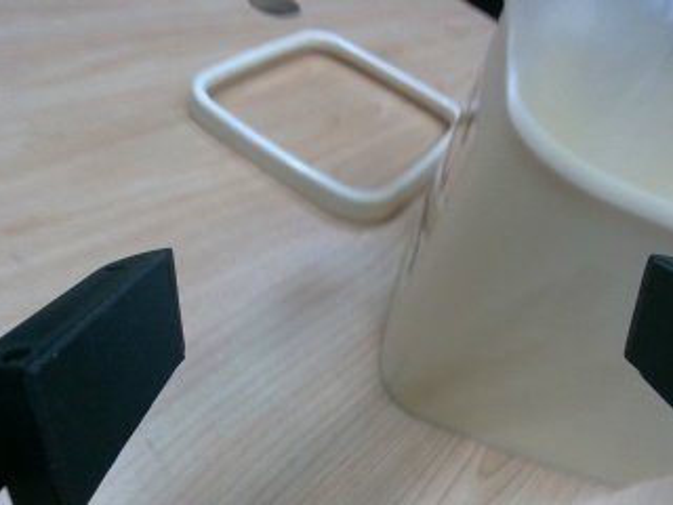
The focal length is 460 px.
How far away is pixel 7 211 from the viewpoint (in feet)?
0.759

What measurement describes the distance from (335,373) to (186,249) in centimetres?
9.9

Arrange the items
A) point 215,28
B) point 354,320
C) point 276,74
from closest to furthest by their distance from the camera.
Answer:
1. point 354,320
2. point 276,74
3. point 215,28

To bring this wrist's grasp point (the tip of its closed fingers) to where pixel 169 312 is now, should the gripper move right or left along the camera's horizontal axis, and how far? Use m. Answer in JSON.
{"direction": "left", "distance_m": 0.047}

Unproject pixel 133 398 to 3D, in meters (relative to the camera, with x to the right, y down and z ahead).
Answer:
(-0.033, 0.024, 0.076)

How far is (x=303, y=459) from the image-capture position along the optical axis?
185 millimetres

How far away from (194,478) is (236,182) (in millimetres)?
163

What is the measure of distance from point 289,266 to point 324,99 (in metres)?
0.164

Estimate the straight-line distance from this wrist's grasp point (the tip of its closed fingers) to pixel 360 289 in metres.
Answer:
0.132

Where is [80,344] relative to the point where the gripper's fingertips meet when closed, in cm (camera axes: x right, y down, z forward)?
(-5.1, 0.5, -4.9)

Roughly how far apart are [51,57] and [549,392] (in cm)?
35.8

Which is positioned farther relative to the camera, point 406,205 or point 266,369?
point 406,205

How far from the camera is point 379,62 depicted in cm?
37.6

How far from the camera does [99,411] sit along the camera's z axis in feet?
0.222

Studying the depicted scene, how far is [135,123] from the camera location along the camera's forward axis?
29.0 cm

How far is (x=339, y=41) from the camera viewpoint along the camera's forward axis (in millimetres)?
383

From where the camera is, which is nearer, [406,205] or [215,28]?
[406,205]

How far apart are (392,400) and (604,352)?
98 mm

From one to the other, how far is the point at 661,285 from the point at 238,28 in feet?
1.313

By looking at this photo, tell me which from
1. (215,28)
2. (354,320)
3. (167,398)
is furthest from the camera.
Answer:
(215,28)

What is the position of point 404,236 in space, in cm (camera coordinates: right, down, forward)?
(4.2, -0.9, 27.5)

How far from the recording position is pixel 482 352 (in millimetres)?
161

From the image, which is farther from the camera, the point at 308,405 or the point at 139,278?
the point at 308,405

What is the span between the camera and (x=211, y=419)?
188mm

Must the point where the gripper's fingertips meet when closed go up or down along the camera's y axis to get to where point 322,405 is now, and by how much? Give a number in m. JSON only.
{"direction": "down", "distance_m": 0.059}

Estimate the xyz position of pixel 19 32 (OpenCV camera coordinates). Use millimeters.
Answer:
(-217, -151, 324)

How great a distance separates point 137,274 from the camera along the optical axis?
0.256 feet
